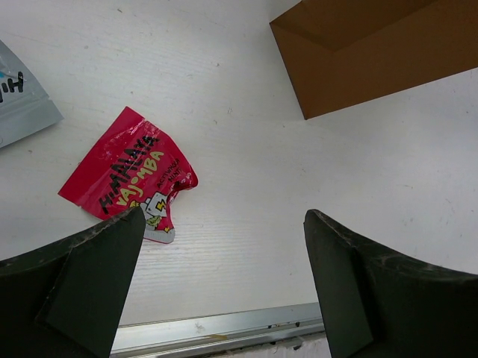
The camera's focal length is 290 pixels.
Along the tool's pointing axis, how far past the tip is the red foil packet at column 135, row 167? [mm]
79 mm
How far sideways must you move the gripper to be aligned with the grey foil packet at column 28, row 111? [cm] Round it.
14 cm to the left
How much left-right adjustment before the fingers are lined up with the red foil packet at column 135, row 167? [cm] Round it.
8 cm to the left
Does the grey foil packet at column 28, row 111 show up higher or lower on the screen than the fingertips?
higher
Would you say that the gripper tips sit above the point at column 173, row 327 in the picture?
yes
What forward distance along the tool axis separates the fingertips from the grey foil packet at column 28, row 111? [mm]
87 mm
